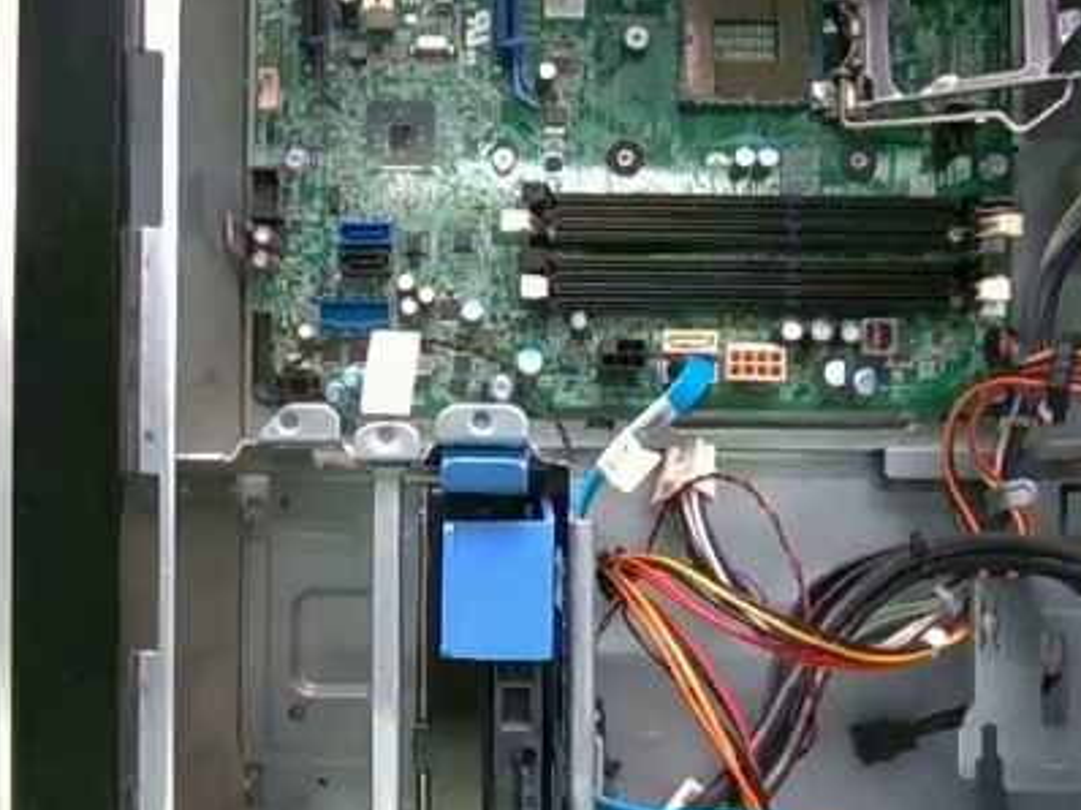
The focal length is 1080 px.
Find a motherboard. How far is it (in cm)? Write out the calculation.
Position in the image: (596, 123)
Endpoints: (251, 118), (1006, 118)
Apparent size = 1006 - 251 = 755 px
Actual size: about 24.1 cm
Depth = focal length * actual size / apparent size = 1080 * 24.1 / 755 = 34.5 cm
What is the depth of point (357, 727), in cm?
35.7
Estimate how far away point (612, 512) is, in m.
0.350
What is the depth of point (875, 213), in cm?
33.7
